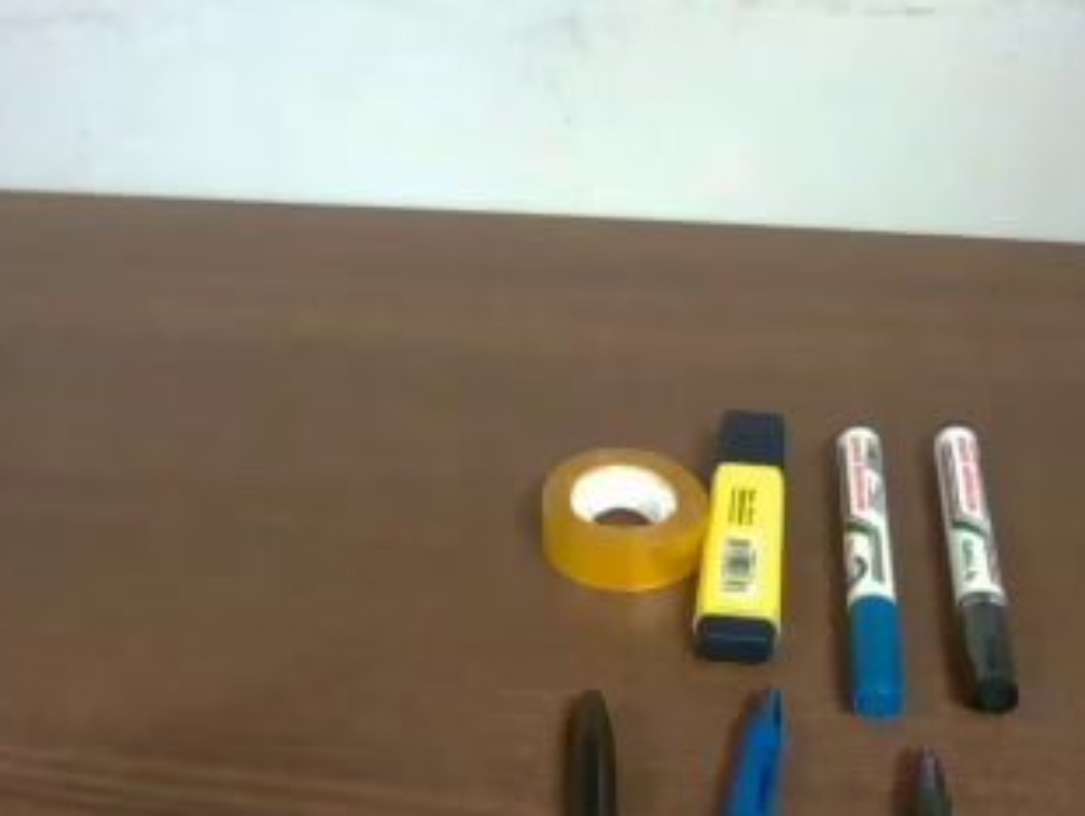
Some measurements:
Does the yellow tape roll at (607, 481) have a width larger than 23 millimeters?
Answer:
Yes.
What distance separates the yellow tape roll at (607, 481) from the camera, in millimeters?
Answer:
Its depth is about 391 millimeters.
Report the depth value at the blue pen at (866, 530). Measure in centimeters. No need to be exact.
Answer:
Estimated at 38 centimeters.
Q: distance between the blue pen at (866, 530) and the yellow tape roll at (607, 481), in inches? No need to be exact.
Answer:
~4 inches
